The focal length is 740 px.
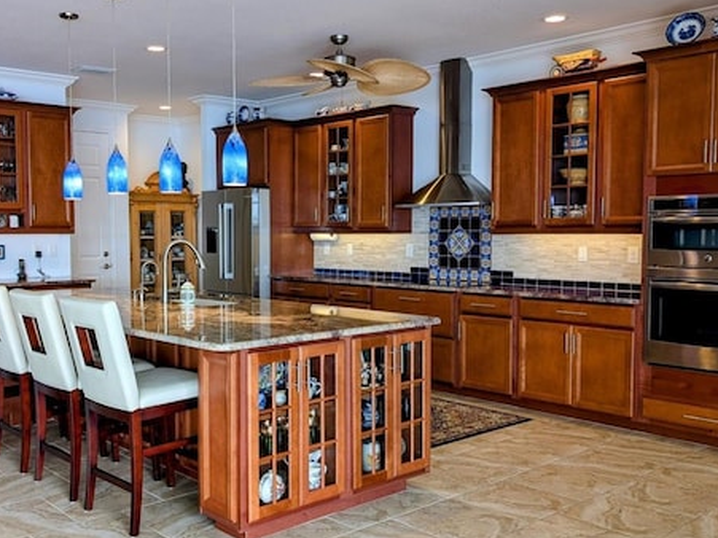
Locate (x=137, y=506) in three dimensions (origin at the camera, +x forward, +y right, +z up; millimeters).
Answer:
(3139, -949, -1021)

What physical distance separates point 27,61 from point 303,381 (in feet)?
14.1

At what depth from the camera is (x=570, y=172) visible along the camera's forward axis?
5.43m

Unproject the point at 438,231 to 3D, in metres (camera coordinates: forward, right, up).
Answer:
(6.48, 0.68, 0.32)

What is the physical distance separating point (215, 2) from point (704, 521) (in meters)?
3.79

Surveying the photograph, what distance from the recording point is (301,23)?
4948 mm

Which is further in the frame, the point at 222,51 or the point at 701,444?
the point at 222,51

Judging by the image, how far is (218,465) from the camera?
309 cm

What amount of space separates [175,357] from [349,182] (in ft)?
10.7

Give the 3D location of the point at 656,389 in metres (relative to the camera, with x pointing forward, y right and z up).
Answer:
(4.83, 1.86, -0.75)

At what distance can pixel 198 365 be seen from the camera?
3.43m

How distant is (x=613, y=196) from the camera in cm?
519

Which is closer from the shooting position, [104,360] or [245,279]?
[104,360]

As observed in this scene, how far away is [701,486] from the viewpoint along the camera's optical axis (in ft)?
13.0

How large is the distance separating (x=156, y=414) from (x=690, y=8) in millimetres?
4155

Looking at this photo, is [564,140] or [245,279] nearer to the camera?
[564,140]

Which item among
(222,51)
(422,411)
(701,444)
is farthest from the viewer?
(222,51)

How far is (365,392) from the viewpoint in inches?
136

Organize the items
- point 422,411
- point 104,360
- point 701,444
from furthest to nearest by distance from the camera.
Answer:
point 701,444
point 422,411
point 104,360

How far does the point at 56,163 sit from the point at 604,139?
14.5 ft

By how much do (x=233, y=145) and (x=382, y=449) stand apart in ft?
5.46

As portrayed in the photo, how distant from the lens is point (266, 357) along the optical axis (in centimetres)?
303

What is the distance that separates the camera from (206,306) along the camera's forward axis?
4225mm
